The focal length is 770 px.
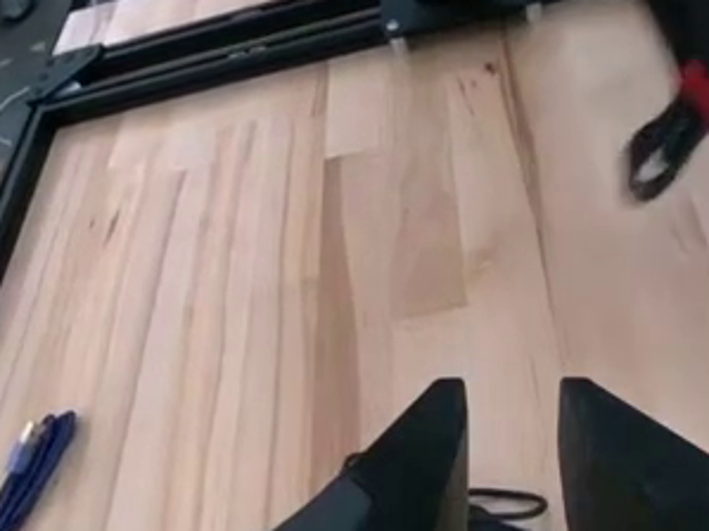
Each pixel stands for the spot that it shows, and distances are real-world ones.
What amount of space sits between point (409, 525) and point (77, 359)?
492 mm

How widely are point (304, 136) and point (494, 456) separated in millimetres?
299

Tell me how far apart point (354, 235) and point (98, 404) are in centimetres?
18.9

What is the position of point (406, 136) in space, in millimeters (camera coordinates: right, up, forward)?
(38, 91, 547)

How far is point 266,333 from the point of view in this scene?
18.88 inches

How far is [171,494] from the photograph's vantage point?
0.432m

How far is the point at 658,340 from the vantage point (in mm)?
387

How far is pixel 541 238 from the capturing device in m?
0.453

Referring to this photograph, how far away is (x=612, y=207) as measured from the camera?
0.448m

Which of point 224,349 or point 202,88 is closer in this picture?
point 224,349

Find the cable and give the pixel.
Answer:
(698, 96)

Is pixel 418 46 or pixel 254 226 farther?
pixel 418 46

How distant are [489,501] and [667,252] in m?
0.173

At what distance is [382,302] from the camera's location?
46.4cm

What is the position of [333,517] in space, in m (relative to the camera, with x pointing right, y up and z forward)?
(-0.002, -0.022, 0.066)

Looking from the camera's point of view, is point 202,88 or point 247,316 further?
point 202,88

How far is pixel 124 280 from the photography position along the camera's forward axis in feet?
1.807

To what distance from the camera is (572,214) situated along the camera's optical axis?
45.6 centimetres
